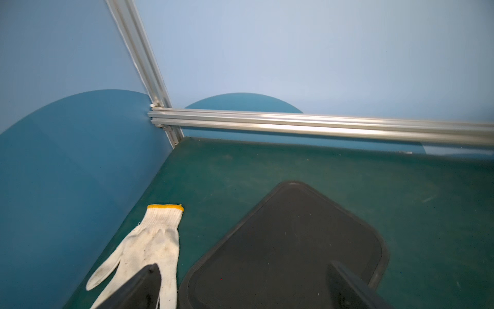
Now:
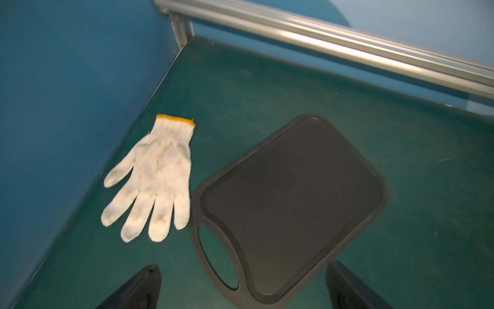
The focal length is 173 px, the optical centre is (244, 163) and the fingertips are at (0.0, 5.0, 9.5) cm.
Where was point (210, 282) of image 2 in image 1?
out of view
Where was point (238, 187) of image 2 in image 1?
[229, 265]
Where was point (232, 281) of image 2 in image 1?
out of view
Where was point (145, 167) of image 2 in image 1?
[131, 260]
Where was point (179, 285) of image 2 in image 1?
out of view
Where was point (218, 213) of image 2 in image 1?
[209, 301]
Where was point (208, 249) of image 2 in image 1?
out of view
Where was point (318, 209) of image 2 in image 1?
[318, 277]
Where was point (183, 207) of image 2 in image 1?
[169, 301]
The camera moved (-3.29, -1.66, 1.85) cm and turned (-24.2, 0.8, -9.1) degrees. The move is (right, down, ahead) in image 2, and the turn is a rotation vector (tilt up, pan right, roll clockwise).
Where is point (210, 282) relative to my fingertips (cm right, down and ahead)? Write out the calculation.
Match in image 1: out of view, so can't triangulate
Estimated depth: about 24.2 cm
Right of the camera: about -4.7 cm
Down from the camera: about 15.5 cm
From the fingertips = (right, down, depth) - fingertips = (-4.7, 15.5, 24.2) - (0.0, 5.0, 9.5) = (-4.7, 10.5, 14.7) cm
Between the fingers? no
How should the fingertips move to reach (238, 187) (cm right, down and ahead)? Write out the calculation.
Match in image 1: (229, 265)
Lens distortion: small
With the camera's turn undone = (229, 265) rotated by (24.2, -0.8, 9.1) degrees = (220, 179)
Parallax in x = 220 - 238 = -18 px
Pixels from centre = 220 - 244 = -24 px
Depth = (focal length * move right - pixels from centre * move ahead) / parallax = (173 * (-3.29) - (-24) * 1.85) / (-18) = (-569.17 - (-44.4)) / (-18) = -524.77 / (-18) = 29.2 cm
Right of the camera: about -0.9 cm
Down from the camera: about 3.8 cm
From the fingertips = (right, down, depth) - fingertips = (-0.9, 3.8, 29.2) - (0.0, 5.0, 9.5) = (-0.9, -1.2, 19.7) cm
Between the fingers? no
